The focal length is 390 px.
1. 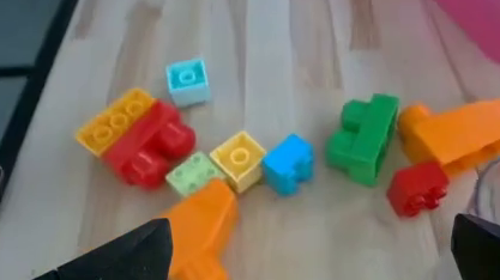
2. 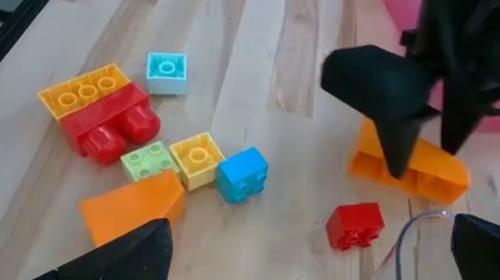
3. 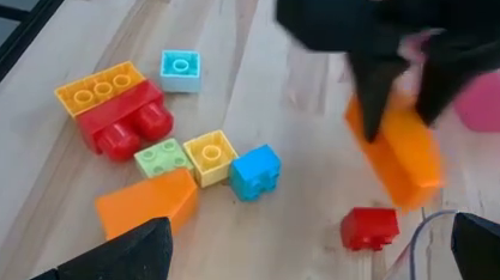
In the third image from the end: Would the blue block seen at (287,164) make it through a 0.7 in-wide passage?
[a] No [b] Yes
[a]

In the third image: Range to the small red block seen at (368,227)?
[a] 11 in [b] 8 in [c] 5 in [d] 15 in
[a]

